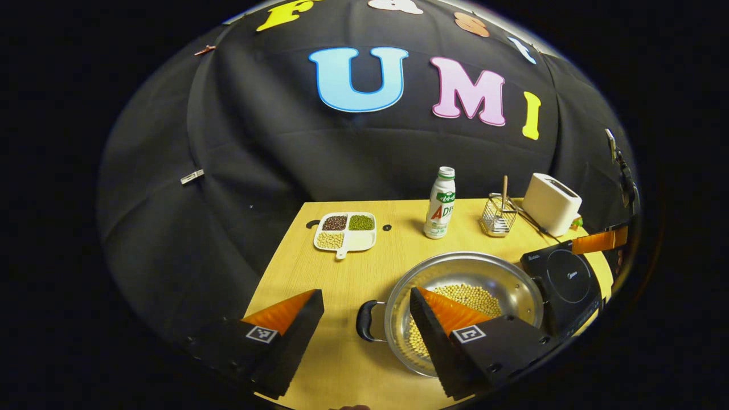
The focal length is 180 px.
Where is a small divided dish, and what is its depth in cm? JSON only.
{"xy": [360, 240], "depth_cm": 45.1}
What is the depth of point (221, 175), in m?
0.583
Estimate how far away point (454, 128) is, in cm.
58.7
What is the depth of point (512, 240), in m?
0.398
